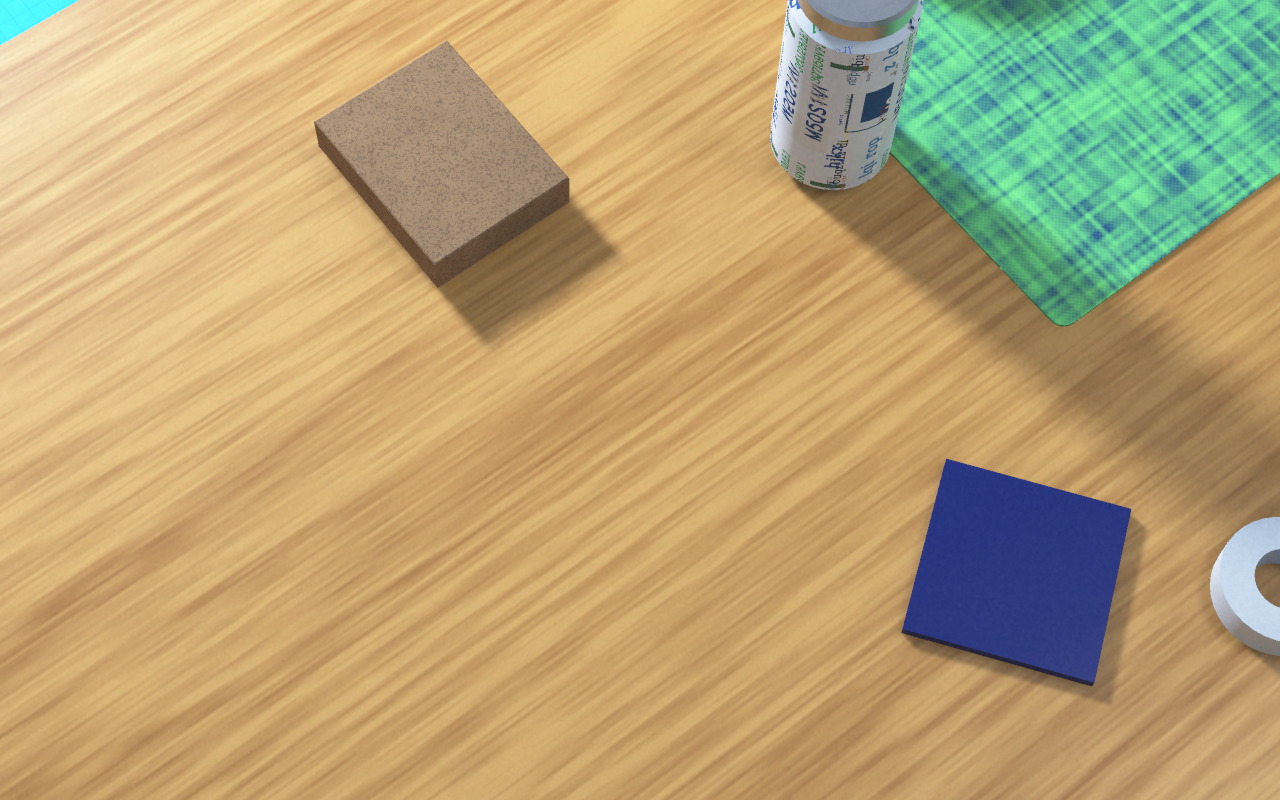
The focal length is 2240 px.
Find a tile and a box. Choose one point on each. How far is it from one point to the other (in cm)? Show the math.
Tile: at (1018, 572), depth ≈ 110.9 cm
Box: at (442, 163), depth ≈ 118.2 cm
Offset across the image ≈ 36.0 cm
Depth offset = 118.2 - 110.9 = 7.3 cm
Total distance = sqrt(offset across the image^2 + depth offset^2) = sqrt(36.0^2 + 7.3^2) = 36.7 cm
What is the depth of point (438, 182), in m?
1.177
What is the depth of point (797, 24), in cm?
109.6
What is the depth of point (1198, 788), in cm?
106.8
